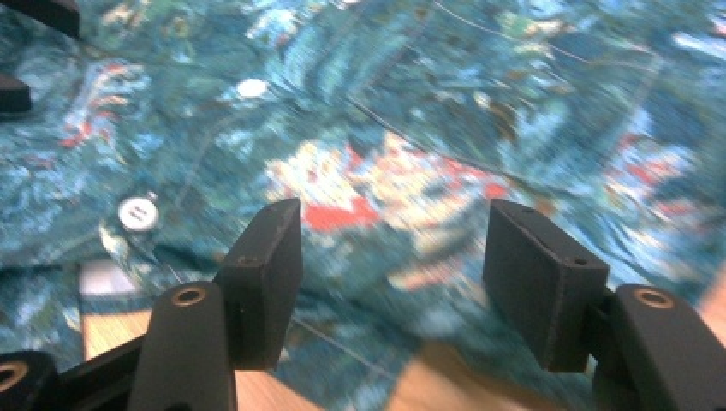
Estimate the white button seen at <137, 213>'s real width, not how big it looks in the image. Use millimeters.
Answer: approx. 17 millimeters
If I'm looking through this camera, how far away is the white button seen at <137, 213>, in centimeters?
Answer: approx. 15.6 centimeters
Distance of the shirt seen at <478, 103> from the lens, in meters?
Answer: approx. 0.160 meters
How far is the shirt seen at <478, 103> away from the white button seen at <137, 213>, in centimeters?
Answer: approx. 15.2 centimeters
